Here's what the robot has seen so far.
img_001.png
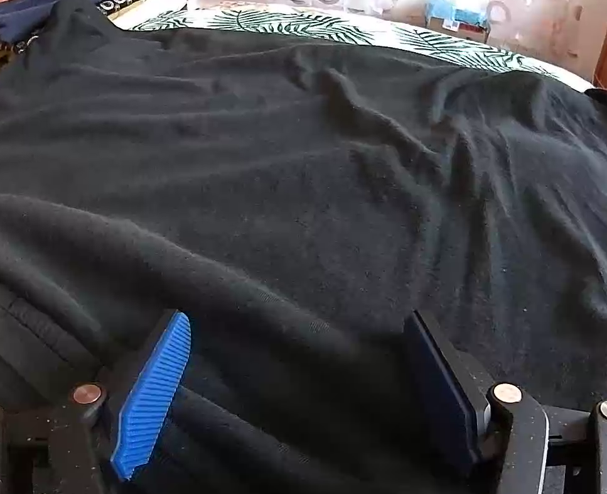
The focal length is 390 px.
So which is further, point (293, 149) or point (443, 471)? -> point (293, 149)
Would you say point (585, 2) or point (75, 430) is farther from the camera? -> point (585, 2)
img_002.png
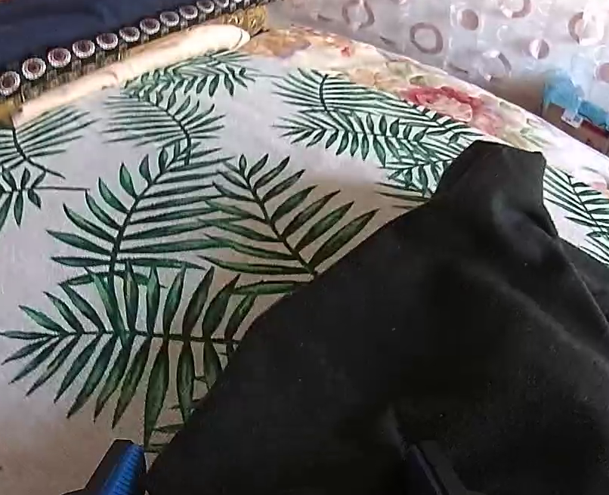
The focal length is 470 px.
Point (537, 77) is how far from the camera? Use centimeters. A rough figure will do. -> 173
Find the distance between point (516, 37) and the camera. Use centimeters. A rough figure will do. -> 170
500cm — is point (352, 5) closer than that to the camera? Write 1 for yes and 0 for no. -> 1
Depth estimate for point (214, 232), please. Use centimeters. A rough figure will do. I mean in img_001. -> 17
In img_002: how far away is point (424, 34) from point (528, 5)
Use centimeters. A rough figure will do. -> 49
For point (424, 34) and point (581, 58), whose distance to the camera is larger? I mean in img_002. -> point (424, 34)
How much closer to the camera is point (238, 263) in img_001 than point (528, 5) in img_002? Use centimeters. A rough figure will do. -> 144
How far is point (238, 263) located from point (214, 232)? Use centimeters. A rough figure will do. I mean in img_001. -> 2
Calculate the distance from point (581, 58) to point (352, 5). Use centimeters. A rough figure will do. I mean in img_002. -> 101
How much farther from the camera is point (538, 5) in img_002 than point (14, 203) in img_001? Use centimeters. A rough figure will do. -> 141
